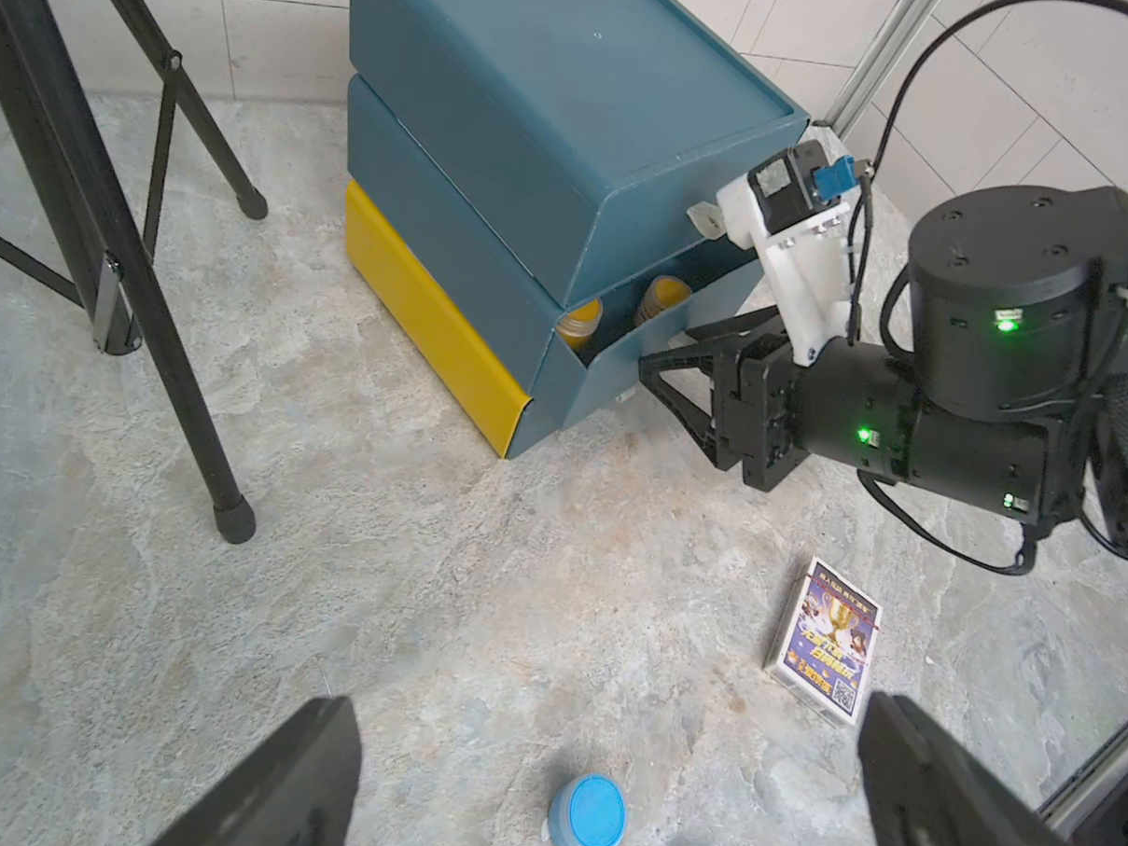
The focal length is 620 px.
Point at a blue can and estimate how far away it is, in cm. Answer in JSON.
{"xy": [585, 806], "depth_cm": 30.8}
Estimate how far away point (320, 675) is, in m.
0.323
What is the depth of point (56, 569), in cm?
31.0
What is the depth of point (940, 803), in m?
0.071
